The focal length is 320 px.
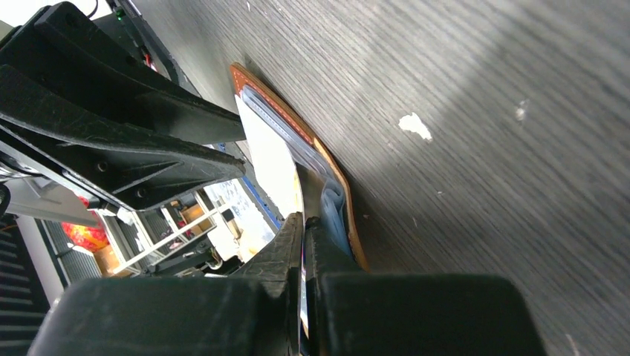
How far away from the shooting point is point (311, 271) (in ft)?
0.27

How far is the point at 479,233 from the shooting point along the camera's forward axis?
0.265 feet

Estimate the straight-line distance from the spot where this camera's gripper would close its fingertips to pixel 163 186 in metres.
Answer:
0.11

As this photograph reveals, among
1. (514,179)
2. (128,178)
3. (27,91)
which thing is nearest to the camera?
(514,179)

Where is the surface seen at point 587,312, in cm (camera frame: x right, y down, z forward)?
(5.7, 2.7, 6.6)

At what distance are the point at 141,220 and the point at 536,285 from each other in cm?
434.9

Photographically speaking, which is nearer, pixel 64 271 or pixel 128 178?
pixel 128 178

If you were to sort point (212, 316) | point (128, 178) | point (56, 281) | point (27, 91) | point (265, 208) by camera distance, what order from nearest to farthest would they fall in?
1. point (212, 316)
2. point (27, 91)
3. point (128, 178)
4. point (265, 208)
5. point (56, 281)

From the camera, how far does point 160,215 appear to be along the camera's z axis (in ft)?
12.99

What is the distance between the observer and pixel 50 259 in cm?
365.1

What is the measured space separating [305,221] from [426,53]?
84mm

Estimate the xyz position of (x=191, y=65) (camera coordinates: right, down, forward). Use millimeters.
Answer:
(-102, -99, 272)

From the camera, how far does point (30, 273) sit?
137.70 inches

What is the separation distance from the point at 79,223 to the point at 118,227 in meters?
3.49

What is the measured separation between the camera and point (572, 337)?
73mm

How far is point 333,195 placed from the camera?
0.14 m

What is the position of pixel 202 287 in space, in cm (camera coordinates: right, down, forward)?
(-1.1, 1.1, 3.4)

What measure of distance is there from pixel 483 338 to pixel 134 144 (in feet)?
0.58

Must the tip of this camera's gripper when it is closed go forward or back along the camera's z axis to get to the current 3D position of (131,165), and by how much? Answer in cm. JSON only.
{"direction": "forward", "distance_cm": 3.6}

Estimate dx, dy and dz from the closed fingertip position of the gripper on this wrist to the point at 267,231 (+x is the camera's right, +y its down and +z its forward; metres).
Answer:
(-0.054, 0.047, 0.270)

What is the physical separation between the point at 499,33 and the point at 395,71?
0.03 metres

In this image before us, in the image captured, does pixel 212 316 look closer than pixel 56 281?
Yes

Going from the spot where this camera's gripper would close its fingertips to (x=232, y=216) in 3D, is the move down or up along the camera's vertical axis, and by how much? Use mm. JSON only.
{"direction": "down", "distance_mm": 66}

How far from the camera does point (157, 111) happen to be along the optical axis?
19.4cm

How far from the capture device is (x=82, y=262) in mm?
3690

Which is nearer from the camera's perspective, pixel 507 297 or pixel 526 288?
pixel 507 297
